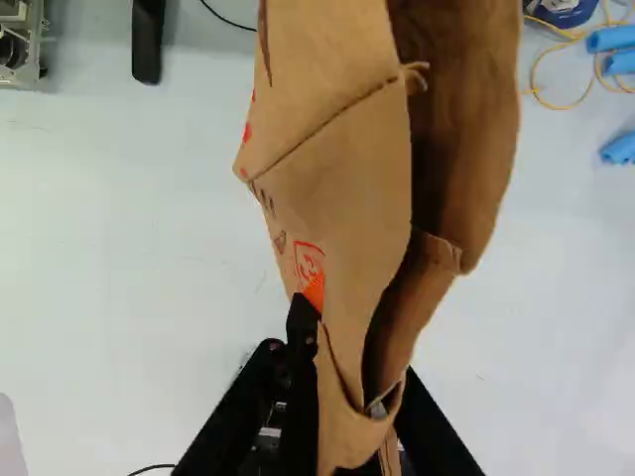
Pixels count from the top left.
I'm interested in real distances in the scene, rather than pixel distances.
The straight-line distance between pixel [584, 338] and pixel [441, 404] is 56.1cm.
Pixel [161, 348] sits 82.7cm from the camera.
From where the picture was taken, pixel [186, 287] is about 79.0cm away.
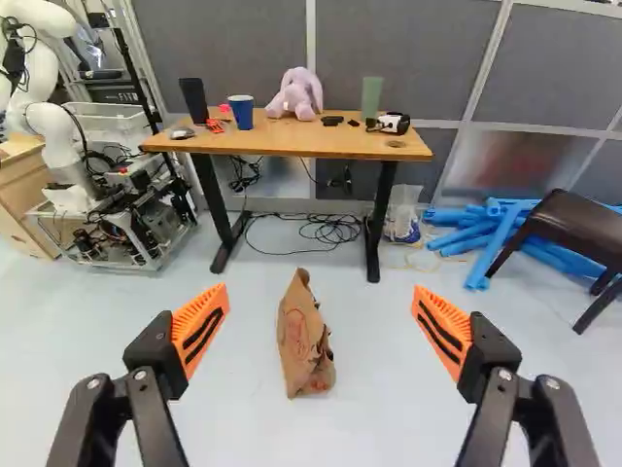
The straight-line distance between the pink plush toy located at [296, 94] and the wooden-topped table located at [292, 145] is 37.6cm.
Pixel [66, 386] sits 88.4cm from the camera.
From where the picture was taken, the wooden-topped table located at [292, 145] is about 87.1cm away.
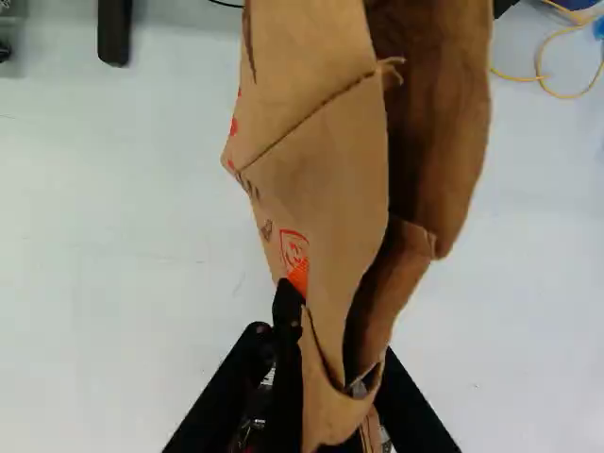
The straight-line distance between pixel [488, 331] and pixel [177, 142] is 107.9cm.
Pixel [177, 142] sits 61.9cm from the camera.
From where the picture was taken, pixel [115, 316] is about 71.1cm away.
